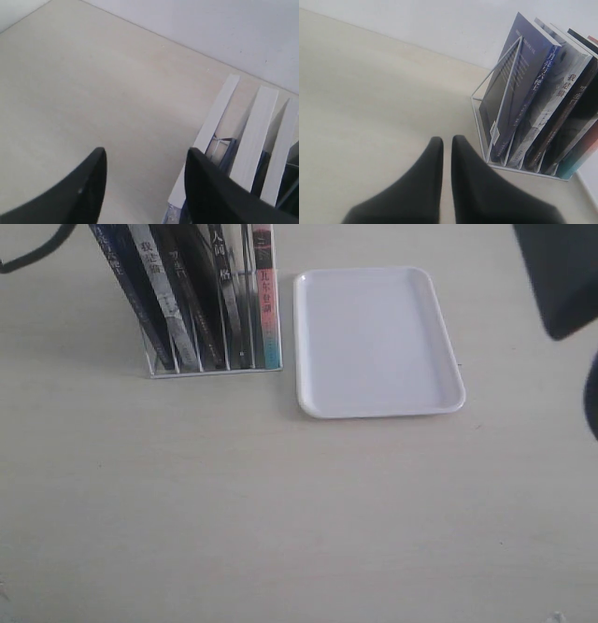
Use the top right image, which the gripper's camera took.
Question: Give me the range from the camera to the rack at <503, 103>. No need to be exact.
Answer: It's roughly 389 millimetres from the lens.

Question: Give me the range from the camera to the spot at <548, 142>. No need to be exact.
Answer: It's roughly 369 millimetres from the lens.

Question: Give me the range from the camera to the spot at <430, 79>. No need to be exact.
Answer: It's roughly 551 millimetres from the lens.

Question: Give me the range from the camera to the spot at <468, 111>. No need to be exact.
Answer: It's roughly 489 millimetres from the lens.

Question: Give me the range from the camera to the spot at <476, 131>. No need to be exact.
Answer: It's roughly 446 millimetres from the lens.

Question: Give me the range from the camera to the spot at <493, 44>. No need to be exact.
Answer: It's roughly 667 millimetres from the lens.

Question: Q: distance between the spot at <592, 145> and the rack at <503, 103>? No need to be exact.
Answer: I'd say 149 millimetres.

Question: Which one is farther, camera-wise: the spot at <592, 145> or the spot at <539, 8>?
Answer: It would be the spot at <539, 8>.

